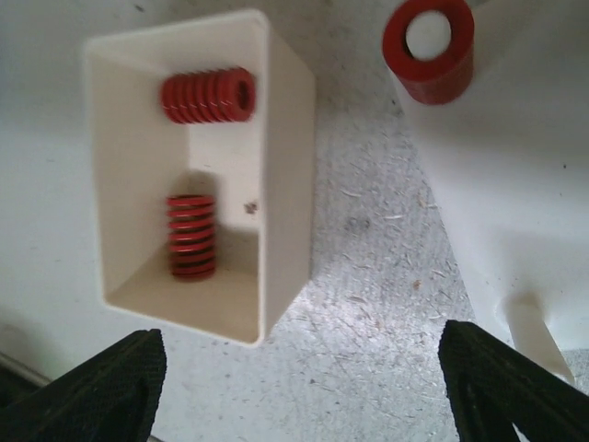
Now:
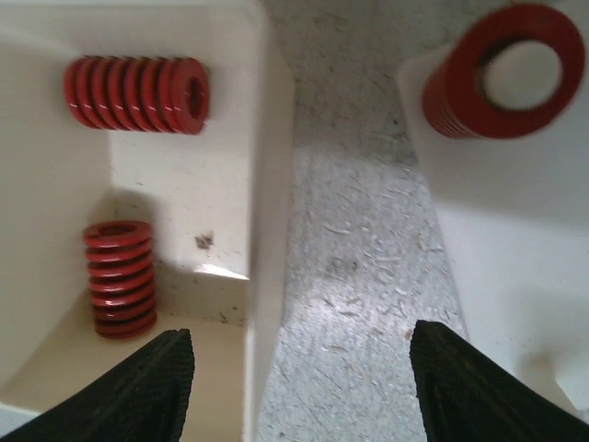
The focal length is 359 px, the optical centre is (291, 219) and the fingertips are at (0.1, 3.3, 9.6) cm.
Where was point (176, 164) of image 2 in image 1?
[232, 148]
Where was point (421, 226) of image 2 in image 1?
[420, 186]
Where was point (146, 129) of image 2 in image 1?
[211, 120]
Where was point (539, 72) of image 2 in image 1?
[436, 29]
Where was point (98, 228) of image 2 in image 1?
[177, 196]
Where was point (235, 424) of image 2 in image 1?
[252, 339]
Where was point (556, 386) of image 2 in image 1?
[544, 327]
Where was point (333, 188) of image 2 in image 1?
[348, 159]
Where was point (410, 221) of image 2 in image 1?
[411, 183]
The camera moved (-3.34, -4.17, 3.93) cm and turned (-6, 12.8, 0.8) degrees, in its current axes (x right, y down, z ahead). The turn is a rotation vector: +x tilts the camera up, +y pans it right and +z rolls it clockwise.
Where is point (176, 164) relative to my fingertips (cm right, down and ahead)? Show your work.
Same point in image 1: (232, 148)
Lens distortion: small
With the camera's turn undone = (232, 148) rotated by (6, -12.8, -0.8) degrees = (141, 103)
Disparity in y = 103 − 164 = -61 px
Pixels from centre = 103 − 219 = -116 px
Depth = (focal length × move down − pixels from centre × move ahead) / disparity = (359 × (-4.17) − (-116) × 3.93) / (-61) = (-1497.03 − (-455.88)) / (-61) = -1041.15 / (-61) = 17.1 cm
Right of the camera = (x − centre x) × depth / focal length = (176 − 291) × 17.1 / 359 = -5.5 cm
Down from the camera = (y − centre y) × depth / focal length = (164 − 219) × 17.1 / 359 = -2.6 cm
From the fingertips = (right, down, depth) − fingertips = (-5.5, -2.6, 17.1) − (0.1, 3.3, 9.6) = (-5.6, -5.9, 7.5) cm
Between the fingers? no
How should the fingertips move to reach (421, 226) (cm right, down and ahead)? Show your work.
Same point in image 1: (420, 186)
Lens distortion: small
With the camera's turn undone = (420, 186) rotated by (6, -12.8, -0.8) degrees = (335, 149)
Disparity in x = 335 − 421 = -86 px
Pixels from centre = 335 − 291 = 44 px
Depth = (focal length × move right − pixels from centre × move ahead) / disparity = (359 × (-3.34) − 44 × 3.93) / (-86) = (-1199.06 − 172.92) / (-86) = -1371.98 / (-86) = 16.0 cm
Right of the camera = (x − centre x) × depth / focal length = (421 − 291) × 16.0 / 359 = 5.8 cm
Down from the camera = (y − centre y) × depth / focal length = (226 − 219) × 16.0 / 359 = 0.3 cm
From the fingertips = (right, down, depth) − fingertips = (5.8, 0.3, 16.0) − (0.1, 3.3, 9.6) = (5.7, -3.0, 6.4) cm
Between the fingers? no
